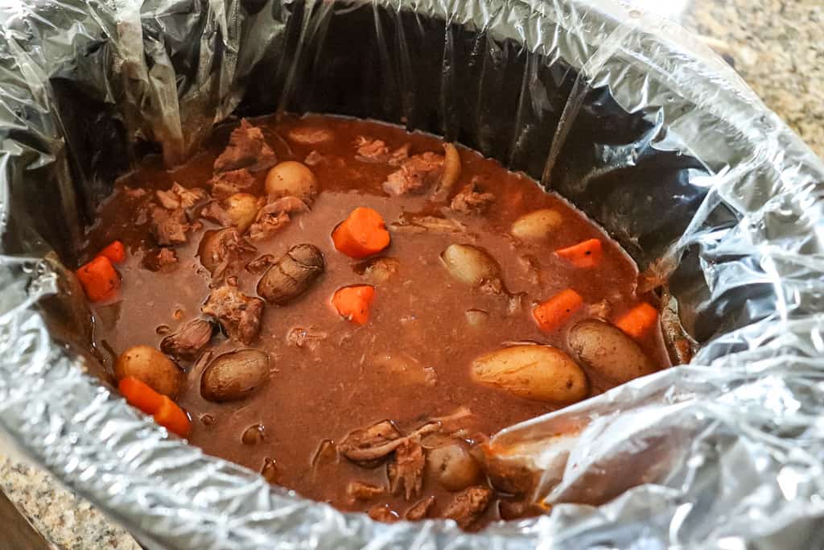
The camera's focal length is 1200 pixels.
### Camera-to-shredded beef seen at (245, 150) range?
~643 mm

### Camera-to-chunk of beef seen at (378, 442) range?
~539 mm

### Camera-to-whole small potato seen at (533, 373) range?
~559 mm

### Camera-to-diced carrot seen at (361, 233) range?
~610 mm

